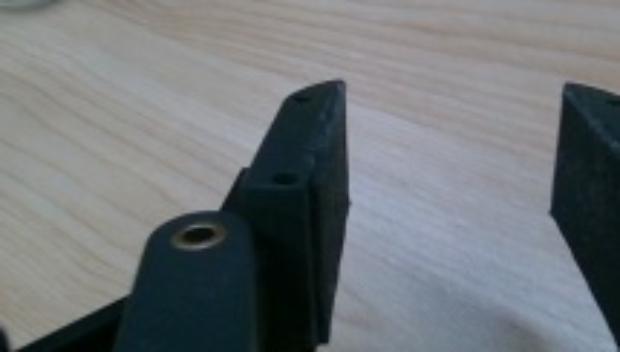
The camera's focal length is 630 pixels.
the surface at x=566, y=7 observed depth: 7 inches
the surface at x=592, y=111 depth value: 3 inches
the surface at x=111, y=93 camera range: 7 inches
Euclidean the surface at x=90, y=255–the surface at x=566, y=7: 6 inches
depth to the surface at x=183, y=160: 6 inches
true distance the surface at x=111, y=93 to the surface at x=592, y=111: 5 inches
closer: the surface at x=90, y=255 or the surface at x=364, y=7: the surface at x=90, y=255
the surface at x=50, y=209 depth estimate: 6 inches
